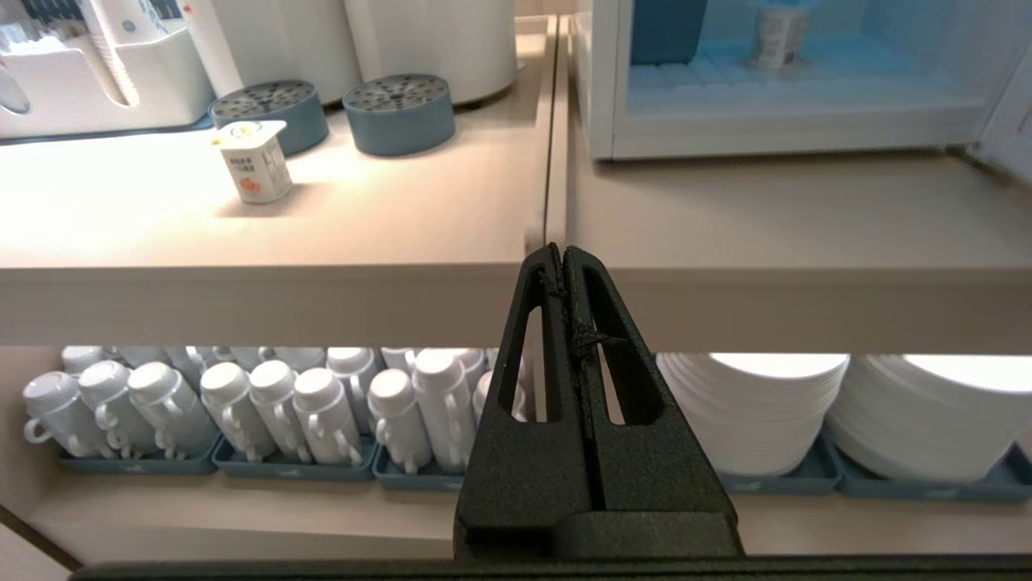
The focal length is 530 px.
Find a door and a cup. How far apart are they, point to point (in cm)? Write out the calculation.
Door: pixel (1004, 121), depth ≈ 43.2 cm
Cup: pixel (251, 161), depth ≈ 47.6 cm
Gap across the image ≈ 64.4 cm
Depth gap = 47.6 - 43.2 = 4.4 cm
Distance = √(gap across the image² + depth gap²) = √(64.4² + 4.4²) = 64.6 cm
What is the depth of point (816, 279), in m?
0.384
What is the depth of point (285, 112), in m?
0.564
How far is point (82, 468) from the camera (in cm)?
84.2
